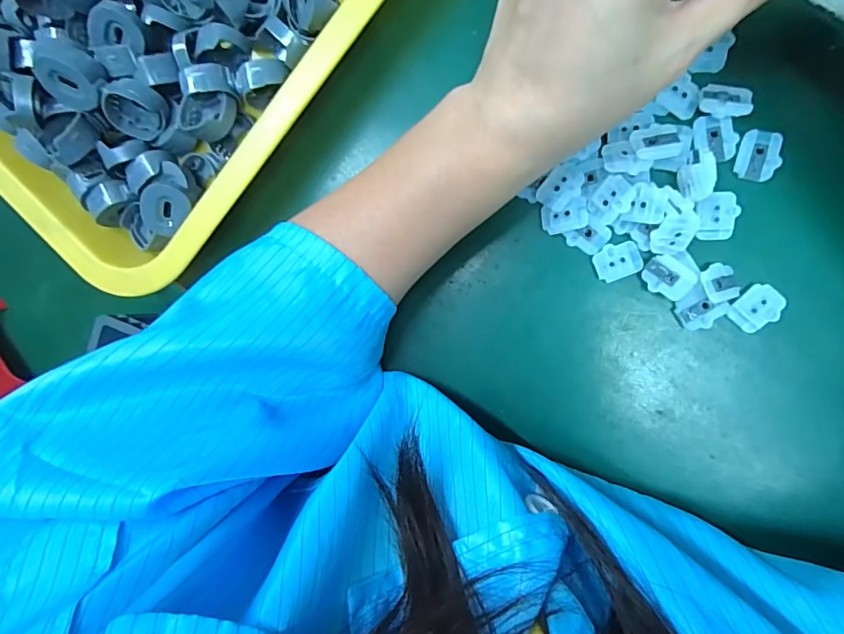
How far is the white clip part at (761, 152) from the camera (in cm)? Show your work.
Edge pixels: (758, 129), (758, 182)
True span ≈ 2.4 cm
Span in pixels = 182 - 129 = 53 px
Focal length ≈ 470 px
Distance = focal length * true span / span in pixels = 470 * 2.4 / 53 = 21.3 cm
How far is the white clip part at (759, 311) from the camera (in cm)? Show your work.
Edge pixels: (739, 328), (776, 290)
True span ≈ 2.5 cm
Span in pixels = sqrt((776 - 739)^2 + (328 - 290)^2) = 53 px
Distance = focal length * true span / span in pixels = 470 * 2.5 / 53 = 22.2 cm
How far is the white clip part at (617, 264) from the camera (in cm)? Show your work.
Edge pixels: (594, 269), (640, 252)
True span ≈ 2.3 cm
Span in pixels = sqrt((640 - 594)^2 + (269 - 252)^2) = 49 px
Distance = focal length * true span / span in pixels = 470 * 2.3 / 49 = 22.1 cm
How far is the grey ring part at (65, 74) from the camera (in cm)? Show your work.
Edge pixels: (34, 45), (99, 98)
True span ≈ 4.2 cm
Span in pixels = sqrt((99 - 34)^2 + (98 - 45)^2) = 84 px
Distance = focal length * true span / span in pixels = 470 * 4.2 / 84 = 23.5 cm
